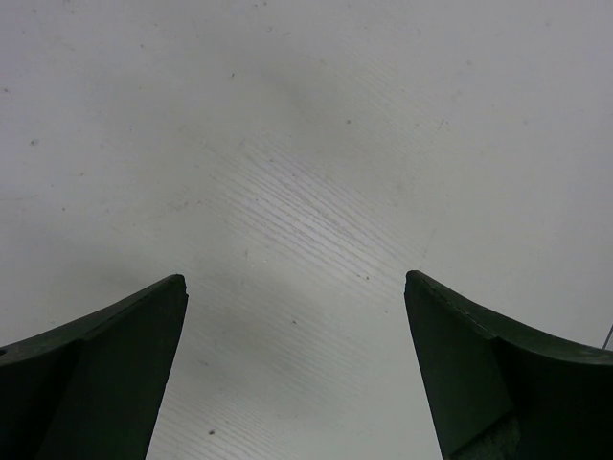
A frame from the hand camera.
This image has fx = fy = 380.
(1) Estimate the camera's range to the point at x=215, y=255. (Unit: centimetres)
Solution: 24.9 centimetres
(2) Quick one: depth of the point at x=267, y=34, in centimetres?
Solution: 26.6 centimetres
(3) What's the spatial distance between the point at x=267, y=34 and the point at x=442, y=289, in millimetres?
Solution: 227 millimetres
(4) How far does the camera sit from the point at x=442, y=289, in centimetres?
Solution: 11.9 centimetres
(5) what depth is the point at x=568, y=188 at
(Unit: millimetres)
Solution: 317 millimetres
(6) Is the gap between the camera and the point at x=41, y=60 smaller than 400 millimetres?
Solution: Yes
